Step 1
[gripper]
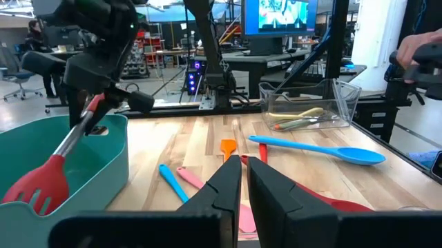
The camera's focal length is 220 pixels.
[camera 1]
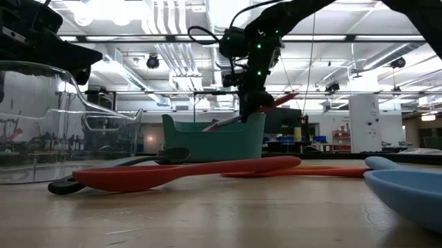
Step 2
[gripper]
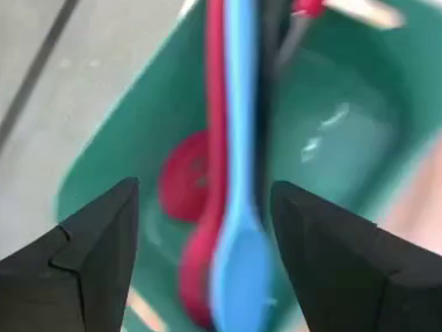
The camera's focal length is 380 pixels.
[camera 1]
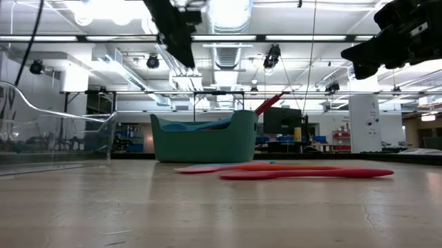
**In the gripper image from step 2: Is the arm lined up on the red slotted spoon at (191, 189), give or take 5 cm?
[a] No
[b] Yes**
a

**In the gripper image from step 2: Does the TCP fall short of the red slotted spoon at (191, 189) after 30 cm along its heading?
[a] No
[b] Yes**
a

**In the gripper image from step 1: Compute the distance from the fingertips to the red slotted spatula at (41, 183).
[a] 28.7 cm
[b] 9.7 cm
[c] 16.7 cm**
a

